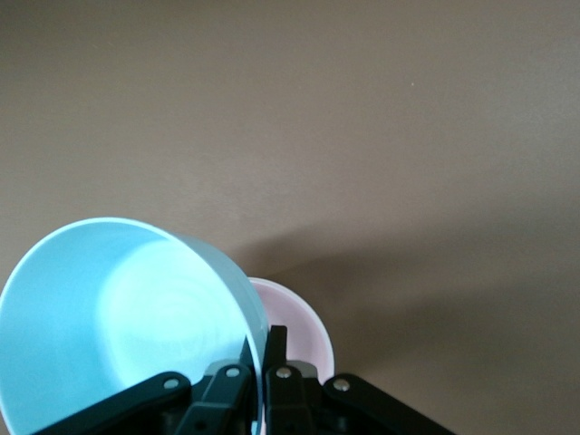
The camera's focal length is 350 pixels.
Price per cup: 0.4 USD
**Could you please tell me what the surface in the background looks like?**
It is a plain, smooth, brownish-grey surface with a soft shadow on it.

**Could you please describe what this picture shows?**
A black gripper is holding the rim of a light blue cup-like container, with a pale pink round item partly hidden behind it, against a plain brownish surface.

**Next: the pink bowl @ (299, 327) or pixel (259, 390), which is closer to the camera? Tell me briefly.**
It looks like pixel (259, 390) is nearer.

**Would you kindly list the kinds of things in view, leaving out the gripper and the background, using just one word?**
Containers

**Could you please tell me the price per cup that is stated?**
The stated price is 0.4 USD per cup.

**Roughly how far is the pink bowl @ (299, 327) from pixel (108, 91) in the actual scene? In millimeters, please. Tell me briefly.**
It comes to 261 mm.

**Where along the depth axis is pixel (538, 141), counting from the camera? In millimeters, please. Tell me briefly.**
Its depth is about 261 mm.

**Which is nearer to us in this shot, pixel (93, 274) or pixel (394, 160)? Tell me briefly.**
Pixel (93, 274) is closer to the camera.

